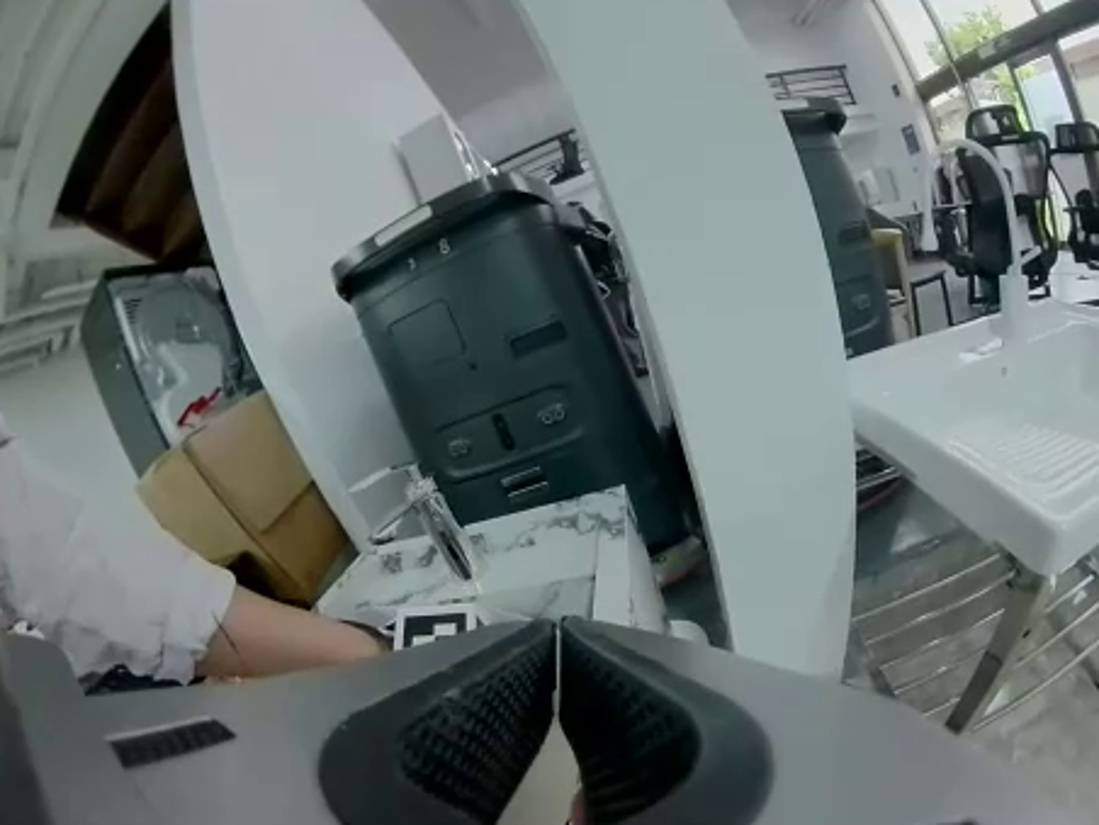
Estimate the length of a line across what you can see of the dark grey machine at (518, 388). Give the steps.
Physical size ≈ 53.5 cm
Edges: (411, 439), (617, 341)
Apparent size = sqrt((617 - 411)^2 + (439 - 341)^2) = 228 px
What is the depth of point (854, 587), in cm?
70.4
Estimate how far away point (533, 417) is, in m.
0.791
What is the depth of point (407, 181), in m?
1.575
